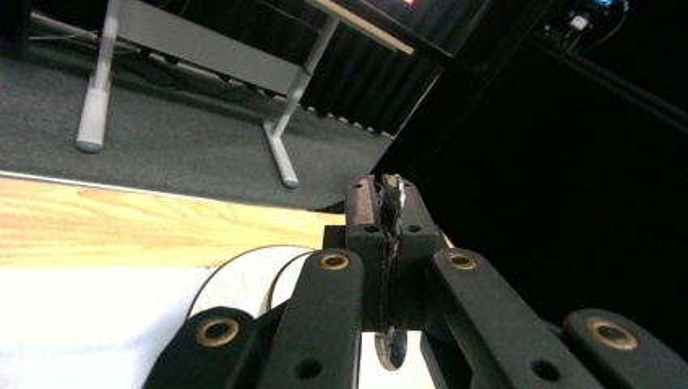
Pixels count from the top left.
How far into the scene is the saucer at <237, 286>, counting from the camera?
23.5 cm or so.
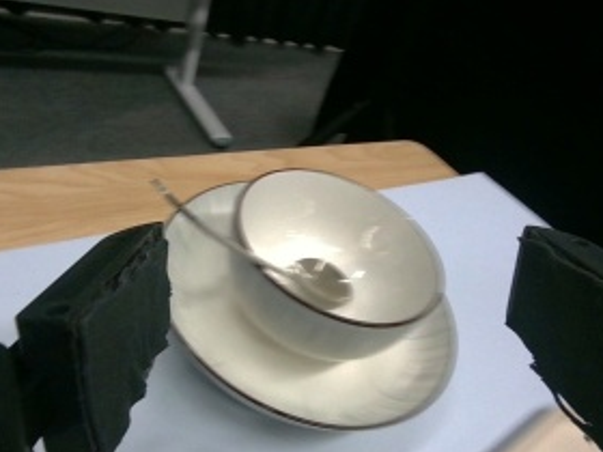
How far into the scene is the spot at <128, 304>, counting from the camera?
7.6 cm or so.
